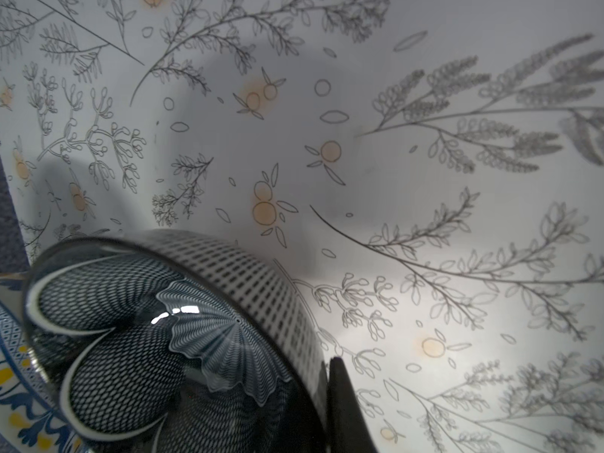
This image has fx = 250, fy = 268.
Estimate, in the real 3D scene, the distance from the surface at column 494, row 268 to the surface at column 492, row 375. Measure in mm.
44 millimetres
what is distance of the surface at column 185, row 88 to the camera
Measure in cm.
12.2 centimetres
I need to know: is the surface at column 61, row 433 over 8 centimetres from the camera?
yes
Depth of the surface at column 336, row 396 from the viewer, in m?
0.068 metres
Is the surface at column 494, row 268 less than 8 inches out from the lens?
yes
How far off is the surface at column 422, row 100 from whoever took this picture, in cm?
8.6 centimetres
